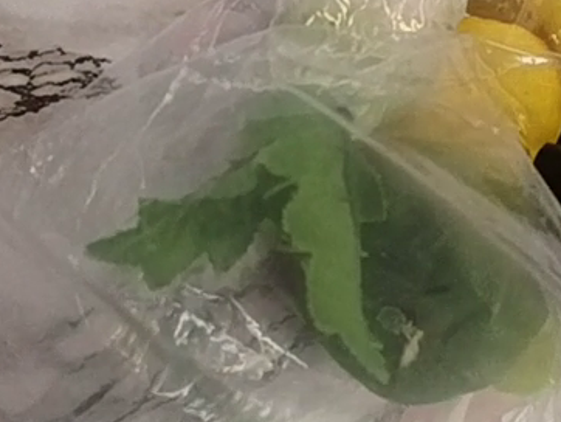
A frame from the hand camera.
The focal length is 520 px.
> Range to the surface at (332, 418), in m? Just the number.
0.162
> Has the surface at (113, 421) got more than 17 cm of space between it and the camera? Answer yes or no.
No.
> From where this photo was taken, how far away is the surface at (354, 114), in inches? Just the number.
4.6
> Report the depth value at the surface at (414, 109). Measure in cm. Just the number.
11.9
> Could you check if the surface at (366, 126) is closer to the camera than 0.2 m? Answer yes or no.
Yes.
